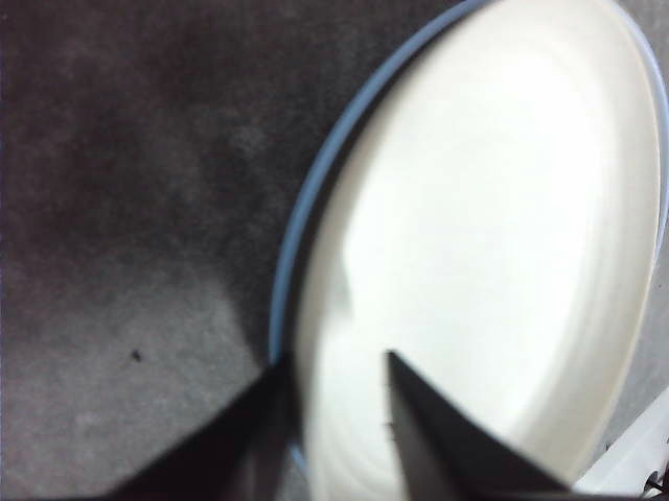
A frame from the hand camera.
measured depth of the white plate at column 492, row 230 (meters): 0.180
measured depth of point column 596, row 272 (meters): 0.227
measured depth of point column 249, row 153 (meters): 0.136
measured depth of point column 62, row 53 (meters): 0.107
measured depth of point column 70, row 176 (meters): 0.115
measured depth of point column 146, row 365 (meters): 0.139
